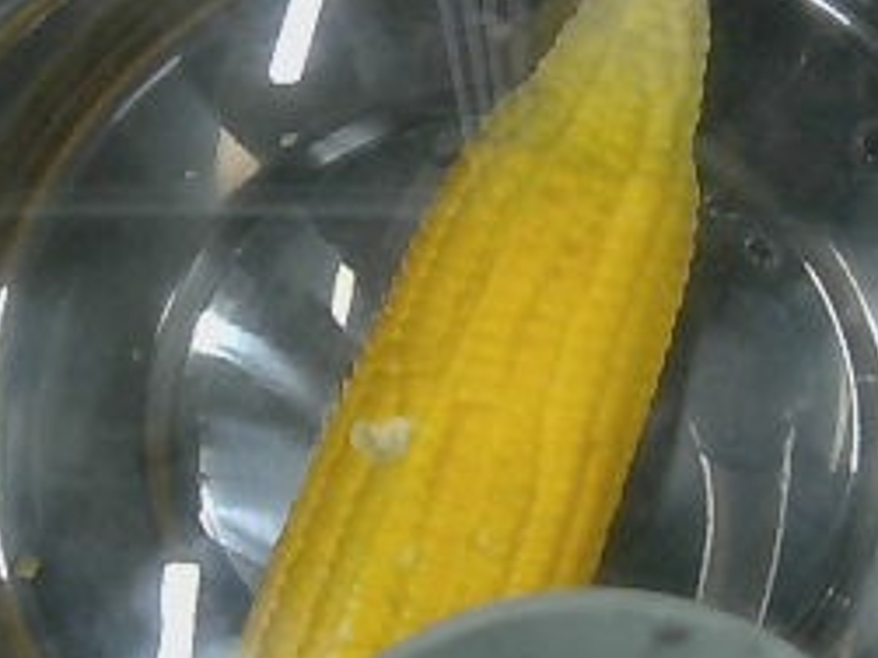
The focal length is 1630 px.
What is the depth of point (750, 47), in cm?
23.9
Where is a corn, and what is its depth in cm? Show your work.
Position in the image: (470, 470)
Edge pixels: (334, 420), (608, 528)
Span in the image = sqrt((608 - 334)^2 + (528 - 420)^2) = 295 px
True span ≈ 4.5 cm
Distance from the camera = focal length * true span / span in the image = 1630 * 4.5 / 295 = 24.9 cm
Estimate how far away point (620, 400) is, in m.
0.25
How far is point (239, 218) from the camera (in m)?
0.28
